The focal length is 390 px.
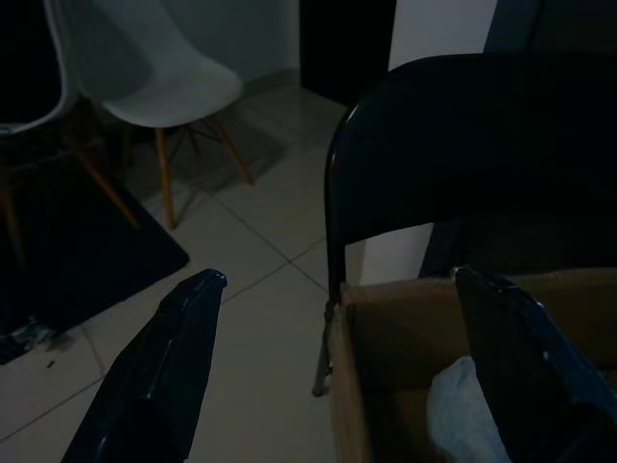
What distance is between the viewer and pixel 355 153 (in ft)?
1.398

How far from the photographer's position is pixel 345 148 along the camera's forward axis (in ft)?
1.384

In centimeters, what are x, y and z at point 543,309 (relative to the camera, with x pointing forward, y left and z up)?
(7.9, -4.7, -1.6)

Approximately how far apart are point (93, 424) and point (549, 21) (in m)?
0.688

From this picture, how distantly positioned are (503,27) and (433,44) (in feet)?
0.297

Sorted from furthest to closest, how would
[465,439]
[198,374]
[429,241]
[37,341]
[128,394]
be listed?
1. [37,341]
2. [429,241]
3. [465,439]
4. [198,374]
5. [128,394]

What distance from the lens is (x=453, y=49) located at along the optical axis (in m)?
0.535

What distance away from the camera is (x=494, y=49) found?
1.719 feet

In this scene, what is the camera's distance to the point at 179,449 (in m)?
0.075

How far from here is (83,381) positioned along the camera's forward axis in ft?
2.880

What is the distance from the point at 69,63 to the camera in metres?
1.024

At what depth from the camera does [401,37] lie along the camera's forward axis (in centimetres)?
58.5

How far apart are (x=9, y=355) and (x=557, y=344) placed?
1.196m

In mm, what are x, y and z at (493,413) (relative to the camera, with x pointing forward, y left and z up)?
(85, -40, -40)

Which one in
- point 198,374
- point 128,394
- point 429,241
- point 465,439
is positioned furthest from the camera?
point 429,241

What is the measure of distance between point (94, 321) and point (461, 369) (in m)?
0.926

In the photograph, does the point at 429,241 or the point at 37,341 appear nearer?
the point at 429,241

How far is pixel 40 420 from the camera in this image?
2.687 ft

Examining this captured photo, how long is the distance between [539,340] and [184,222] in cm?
129.4

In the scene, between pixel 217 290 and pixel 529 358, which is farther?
pixel 217 290

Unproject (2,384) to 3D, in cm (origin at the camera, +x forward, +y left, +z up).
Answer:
(87.0, 69.1, -34.5)

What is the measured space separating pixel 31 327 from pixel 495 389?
44.90 inches

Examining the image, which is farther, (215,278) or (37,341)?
(37,341)
